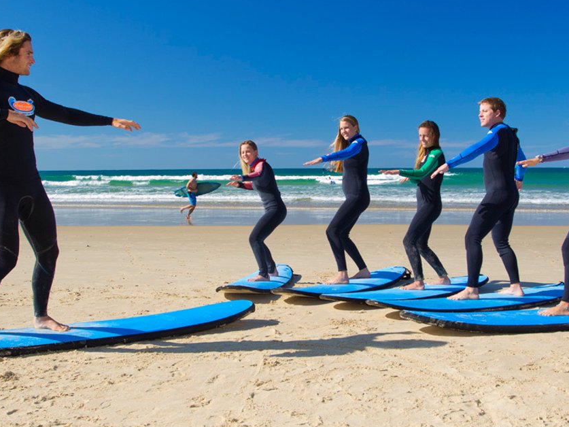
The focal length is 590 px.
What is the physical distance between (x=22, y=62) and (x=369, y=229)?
12562mm

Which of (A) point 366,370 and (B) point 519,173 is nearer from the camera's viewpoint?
(A) point 366,370

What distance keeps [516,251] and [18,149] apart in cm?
988

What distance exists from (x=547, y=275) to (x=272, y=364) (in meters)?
6.11

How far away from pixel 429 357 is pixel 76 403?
8.41ft

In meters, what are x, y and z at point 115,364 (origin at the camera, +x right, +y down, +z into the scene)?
(-1.22, 1.09, 4.21)

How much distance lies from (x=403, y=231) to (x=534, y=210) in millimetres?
10317

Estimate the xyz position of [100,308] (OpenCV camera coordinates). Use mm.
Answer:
(-1963, 1014, 6223)

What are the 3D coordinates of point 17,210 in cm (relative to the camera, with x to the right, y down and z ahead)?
(-198, -2, 428)

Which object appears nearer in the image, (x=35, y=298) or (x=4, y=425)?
(x=4, y=425)

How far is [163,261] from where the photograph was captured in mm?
10078

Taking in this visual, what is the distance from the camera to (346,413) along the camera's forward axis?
11.0 ft

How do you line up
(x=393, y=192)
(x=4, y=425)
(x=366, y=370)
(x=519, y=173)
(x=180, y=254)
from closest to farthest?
(x=4, y=425), (x=366, y=370), (x=519, y=173), (x=180, y=254), (x=393, y=192)

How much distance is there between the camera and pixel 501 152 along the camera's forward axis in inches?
242

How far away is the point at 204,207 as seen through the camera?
24.4 m

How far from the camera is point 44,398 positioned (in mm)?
3505

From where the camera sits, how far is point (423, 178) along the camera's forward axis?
22.1 feet

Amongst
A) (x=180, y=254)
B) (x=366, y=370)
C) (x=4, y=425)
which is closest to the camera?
(x=4, y=425)

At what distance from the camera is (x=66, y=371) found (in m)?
4.02

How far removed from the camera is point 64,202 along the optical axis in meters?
28.0

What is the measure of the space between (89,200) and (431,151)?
82.2ft

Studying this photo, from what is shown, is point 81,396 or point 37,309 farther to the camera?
point 37,309

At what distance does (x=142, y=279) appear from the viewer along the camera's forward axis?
8244 mm
